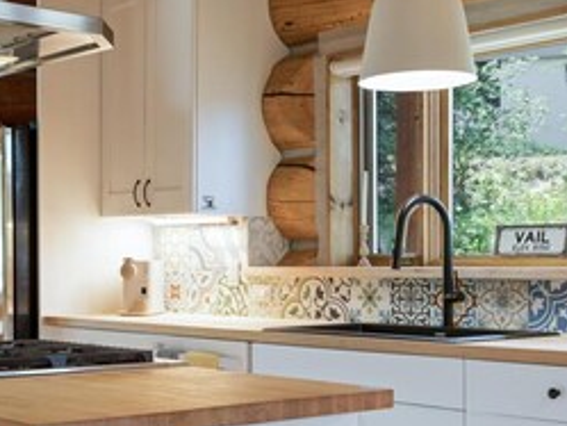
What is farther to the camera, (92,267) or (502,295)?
(92,267)

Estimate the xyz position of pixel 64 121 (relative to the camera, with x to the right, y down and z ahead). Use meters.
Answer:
(-0.99, -0.41, 4.96)

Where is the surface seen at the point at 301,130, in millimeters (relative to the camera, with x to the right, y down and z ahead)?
(73, -343, 4714)

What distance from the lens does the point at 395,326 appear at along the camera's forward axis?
13.3 ft

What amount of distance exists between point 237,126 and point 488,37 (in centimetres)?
116

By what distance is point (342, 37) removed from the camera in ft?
14.8

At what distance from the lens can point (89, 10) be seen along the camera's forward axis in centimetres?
506

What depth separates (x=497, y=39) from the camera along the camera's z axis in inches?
159

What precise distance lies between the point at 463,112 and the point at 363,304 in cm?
82

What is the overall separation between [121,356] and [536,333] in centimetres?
157

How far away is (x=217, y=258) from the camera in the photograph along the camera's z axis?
4.96 m

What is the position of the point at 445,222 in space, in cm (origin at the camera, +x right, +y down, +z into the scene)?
(54, 3, 381)

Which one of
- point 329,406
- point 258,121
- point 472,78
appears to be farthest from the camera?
point 258,121

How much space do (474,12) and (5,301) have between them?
2.37 m

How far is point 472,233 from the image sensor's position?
164 inches

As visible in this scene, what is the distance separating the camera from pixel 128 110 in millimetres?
4933

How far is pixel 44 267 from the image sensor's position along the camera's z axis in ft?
15.9

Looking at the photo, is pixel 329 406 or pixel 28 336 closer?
pixel 329 406

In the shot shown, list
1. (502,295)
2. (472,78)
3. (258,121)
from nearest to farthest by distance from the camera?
(472,78) → (502,295) → (258,121)

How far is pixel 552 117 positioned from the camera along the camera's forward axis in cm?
398

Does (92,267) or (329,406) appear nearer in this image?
(329,406)

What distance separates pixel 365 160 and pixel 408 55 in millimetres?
1472

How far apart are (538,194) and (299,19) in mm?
1335
